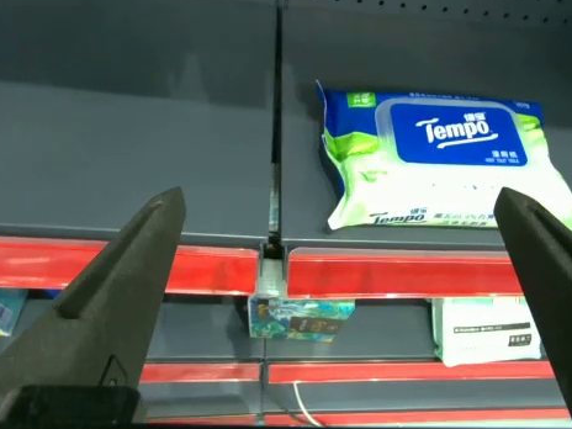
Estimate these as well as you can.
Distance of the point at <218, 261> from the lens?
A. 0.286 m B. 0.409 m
A. 0.286 m
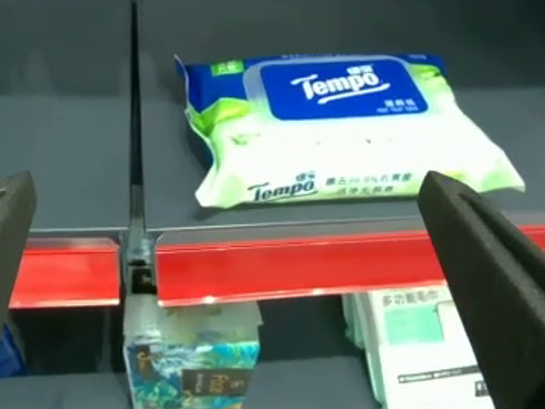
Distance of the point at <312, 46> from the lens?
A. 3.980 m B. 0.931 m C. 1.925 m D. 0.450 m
D. 0.450 m
